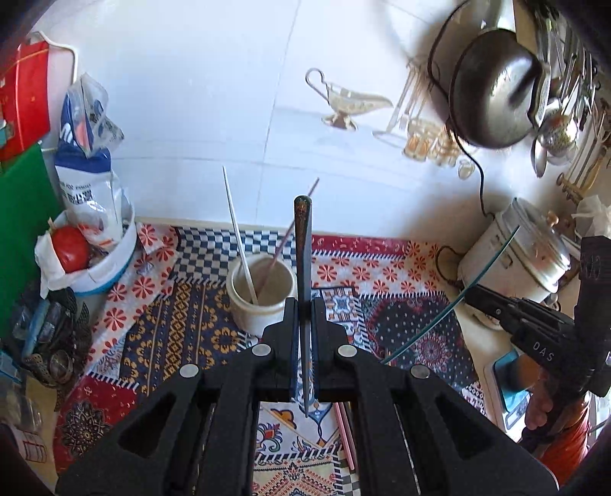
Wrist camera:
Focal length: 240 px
Q1. Tell me the distance between the camera and the spot at pixel 453,103. [cm]
A1. 25.0 cm.

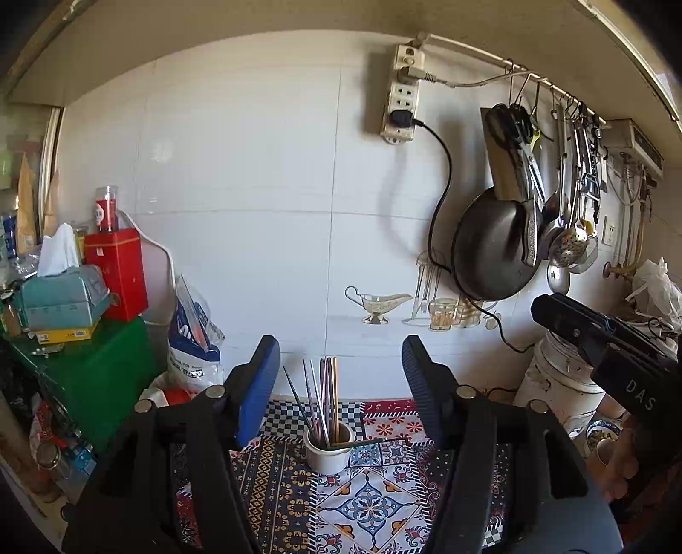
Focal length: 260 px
Q2. Tell me the distance between the camera and the spot at pixel 277,62. [cm]
A2. 36.8 cm.

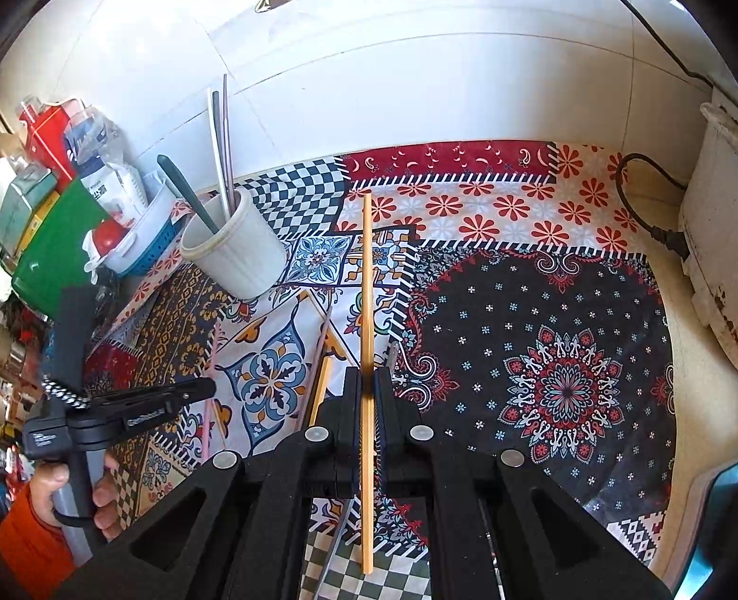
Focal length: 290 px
Q3. Tell me the distance between the camera and the spot at pixel 322,501. [cm]
A3. 17.8 cm.

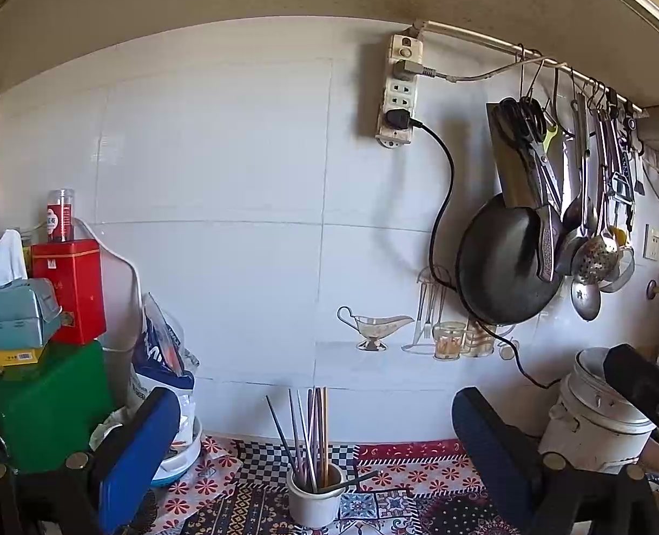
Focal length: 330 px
Q4. Tell me the distance between the camera and the spot at pixel 104,126. [cm]
A4. 49.4 cm.

